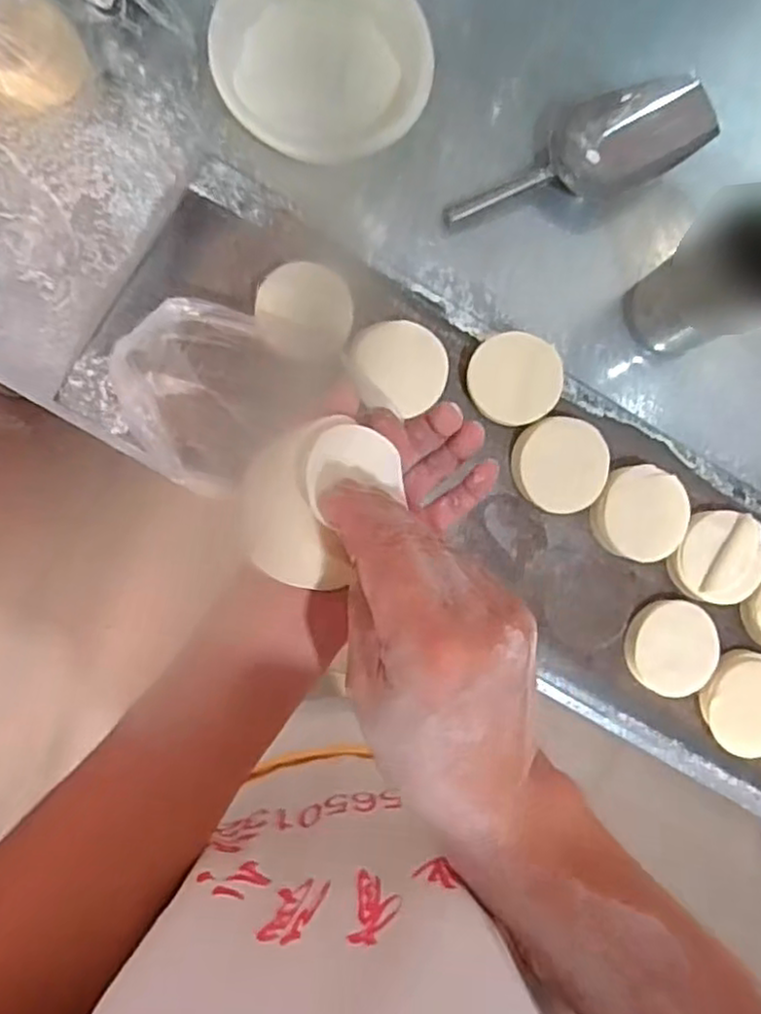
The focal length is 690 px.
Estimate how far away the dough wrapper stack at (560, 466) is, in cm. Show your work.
Endpoints: (510, 462), (610, 462)
Real size ≈ 9.4 cm
Size in the image = 610 − 510 = 100 px
Distance from the camera = focal length × real size / size in the image = 690 × 9.4 / 100 = 64.9 cm
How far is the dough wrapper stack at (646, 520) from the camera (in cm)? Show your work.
Endpoints: (589, 515), (691, 515)
Real size ≈ 9.7 cm
Size in the image = 691 − 589 = 102 px
Distance from the camera = focal length × real size / size in the image = 690 × 9.7 / 102 = 65.6 cm
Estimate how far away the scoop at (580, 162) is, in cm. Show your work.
Endpoints: (443, 226), (709, 99)
Real size ≈ 28.8 cm
Size in the image = √((709 − 443)² + (226 − 99)²) = 295 px
Distance from the camera = focal length × real size / size in the image = 690 × 28.8 / 295 = 67.4 cm
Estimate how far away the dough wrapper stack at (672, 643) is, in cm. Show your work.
Endpoints: (672, 599), (672, 699)
Real size ≈ 9.6 cm
Size in the image = 699 − 599 = 100 px
Distance from the camera = focal length × real size / size in the image = 690 × 9.6 / 100 = 66.2 cm
